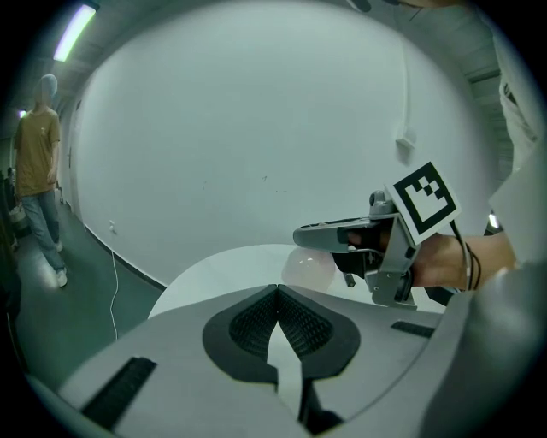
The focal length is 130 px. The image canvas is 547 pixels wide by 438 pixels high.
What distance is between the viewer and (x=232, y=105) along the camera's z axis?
392mm

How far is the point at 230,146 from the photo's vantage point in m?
0.45

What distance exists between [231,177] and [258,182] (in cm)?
11.3

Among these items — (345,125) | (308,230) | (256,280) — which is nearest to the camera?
(308,230)

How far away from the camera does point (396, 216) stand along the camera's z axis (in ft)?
0.29

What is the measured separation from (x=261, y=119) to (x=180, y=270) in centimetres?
92.8

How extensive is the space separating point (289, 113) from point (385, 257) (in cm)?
52.0

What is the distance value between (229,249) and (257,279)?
0.33 meters

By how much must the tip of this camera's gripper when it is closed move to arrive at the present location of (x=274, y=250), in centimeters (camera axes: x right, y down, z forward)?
(-1.0, 5.4, 33.4)

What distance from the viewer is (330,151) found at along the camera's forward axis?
427 mm

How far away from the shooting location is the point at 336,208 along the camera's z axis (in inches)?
19.40

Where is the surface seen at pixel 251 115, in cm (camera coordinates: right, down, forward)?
(-8.8, -38.8, 40.4)

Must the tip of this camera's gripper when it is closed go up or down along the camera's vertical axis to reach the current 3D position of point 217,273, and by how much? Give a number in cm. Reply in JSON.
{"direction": "down", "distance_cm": 7.9}

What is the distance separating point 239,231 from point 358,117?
680 mm

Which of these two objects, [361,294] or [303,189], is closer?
[361,294]

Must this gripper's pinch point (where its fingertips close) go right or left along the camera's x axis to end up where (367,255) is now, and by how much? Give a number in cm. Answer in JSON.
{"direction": "right", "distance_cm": 10.3}

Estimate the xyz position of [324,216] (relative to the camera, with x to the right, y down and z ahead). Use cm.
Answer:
(20.0, -1.1, 50.7)

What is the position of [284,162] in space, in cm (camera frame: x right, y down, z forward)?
(3.3, -21.2, 45.2)

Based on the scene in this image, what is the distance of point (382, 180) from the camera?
0.44 meters

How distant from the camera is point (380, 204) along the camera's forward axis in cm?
11.4

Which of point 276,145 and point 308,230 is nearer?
point 308,230

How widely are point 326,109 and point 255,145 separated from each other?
300 millimetres

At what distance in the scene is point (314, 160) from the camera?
442 millimetres

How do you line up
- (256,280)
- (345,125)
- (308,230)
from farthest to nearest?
1. (345,125)
2. (256,280)
3. (308,230)

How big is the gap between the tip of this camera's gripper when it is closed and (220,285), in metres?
0.22

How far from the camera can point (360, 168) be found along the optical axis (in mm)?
434

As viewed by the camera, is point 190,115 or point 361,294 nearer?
point 361,294
